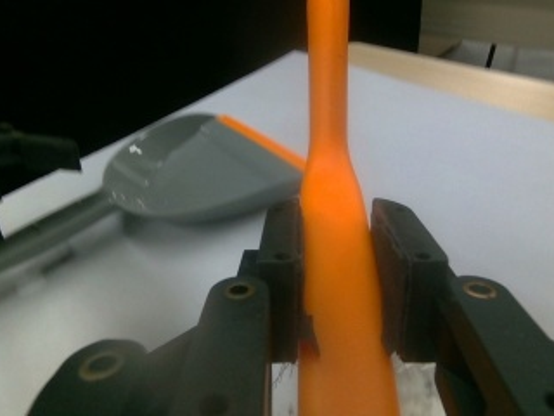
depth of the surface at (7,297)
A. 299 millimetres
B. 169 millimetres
A. 299 millimetres
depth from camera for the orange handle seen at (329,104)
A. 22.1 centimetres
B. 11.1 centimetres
B. 11.1 centimetres
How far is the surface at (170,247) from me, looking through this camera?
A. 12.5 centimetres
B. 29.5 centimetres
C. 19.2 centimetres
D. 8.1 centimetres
B. 29.5 centimetres
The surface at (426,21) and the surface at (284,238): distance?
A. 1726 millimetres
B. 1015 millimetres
A. 1726 millimetres
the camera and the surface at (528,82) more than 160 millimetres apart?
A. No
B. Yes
B. Yes
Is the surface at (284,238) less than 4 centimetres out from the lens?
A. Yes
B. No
B. No
